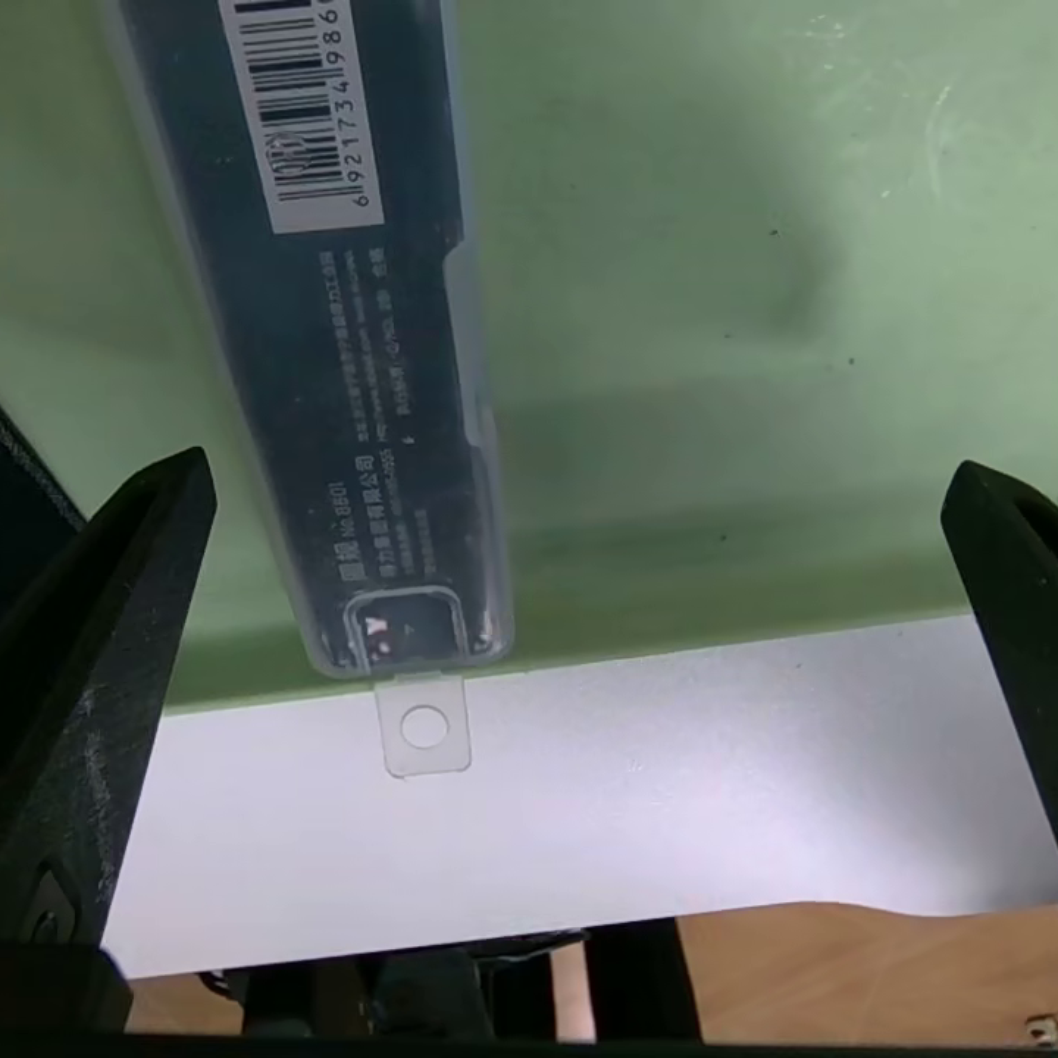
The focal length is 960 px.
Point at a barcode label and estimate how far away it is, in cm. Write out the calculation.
Position in the image: (326, 185)
Endpoints: (247, 121), (365, 101)
Apparent size = √((365 − 247)² + (121 − 101)²) = 120 px
Actual size ≈ 1.3 cm
Depth = focal length × actual size ÷ apparent size = 960 × 1.3 ÷ 120 = 10.4 cm
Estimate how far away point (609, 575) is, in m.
0.174
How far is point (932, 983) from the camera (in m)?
2.345
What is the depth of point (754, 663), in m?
0.201
